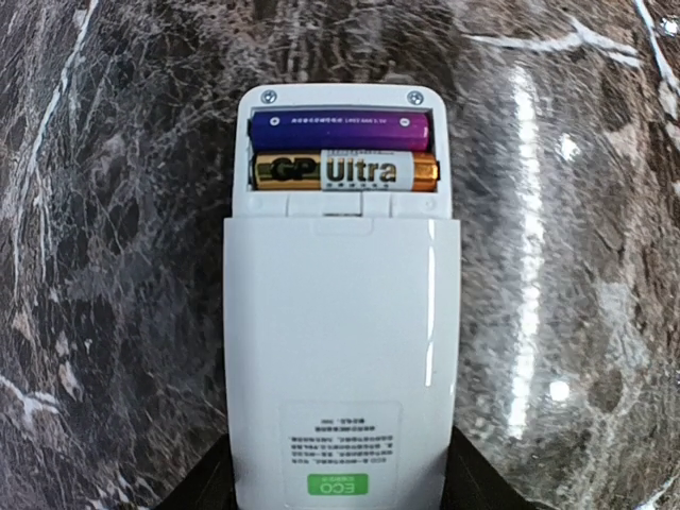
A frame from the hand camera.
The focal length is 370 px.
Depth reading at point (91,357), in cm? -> 11.3
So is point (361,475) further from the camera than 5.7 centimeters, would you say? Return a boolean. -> True
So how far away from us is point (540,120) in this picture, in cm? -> 9.4
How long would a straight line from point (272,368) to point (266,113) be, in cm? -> 6.0
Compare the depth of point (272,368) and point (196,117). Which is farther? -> point (196,117)
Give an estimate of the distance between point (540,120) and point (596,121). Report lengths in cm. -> 2.3
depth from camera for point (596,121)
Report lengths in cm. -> 9.1
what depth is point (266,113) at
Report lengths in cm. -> 8.3
